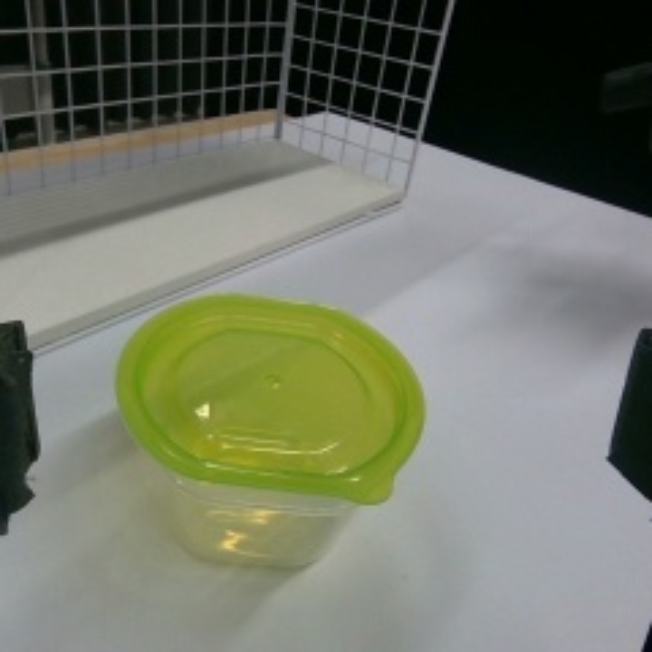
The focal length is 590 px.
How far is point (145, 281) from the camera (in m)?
0.34
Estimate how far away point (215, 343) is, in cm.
22.1
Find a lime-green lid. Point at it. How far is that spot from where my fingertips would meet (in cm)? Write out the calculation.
Where the fingertips would meet: pixel (319, 365), depth ≈ 11.4 cm
Lime-green lid: pixel (270, 400), depth ≈ 19.9 cm
Ahead = object depth - fingertip depth = 19.9 - 11.4 = 8.5 cm
Right of the fingertips ≈ -0.9 cm
Down from the fingertips ≈ 1.7 cm
Straight-line distance = √(ahead² + right² + down²) = √(8.5² + (-0.9)² + 1.7²) = 8.7 cm
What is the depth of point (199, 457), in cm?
16.8
